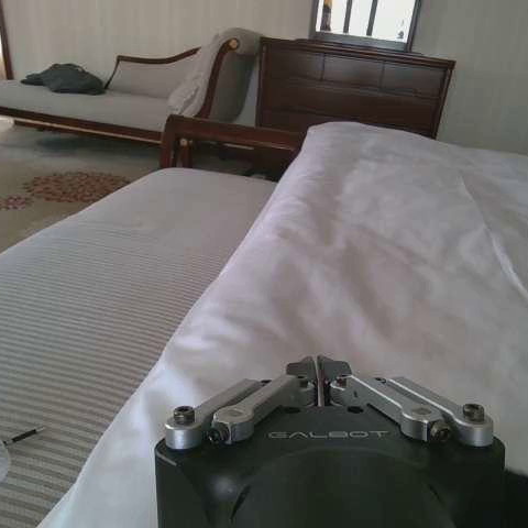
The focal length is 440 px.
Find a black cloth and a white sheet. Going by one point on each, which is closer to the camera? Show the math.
Black cloth: at (61, 77), depth ≈ 285.5 cm
White sheet: at (476, 274), depth ≈ 47.0 cm
Comparison: 47.0 < 285.5
Closer: white sheet
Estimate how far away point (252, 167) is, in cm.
290.5
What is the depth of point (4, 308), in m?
0.609
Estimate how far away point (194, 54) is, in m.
3.059
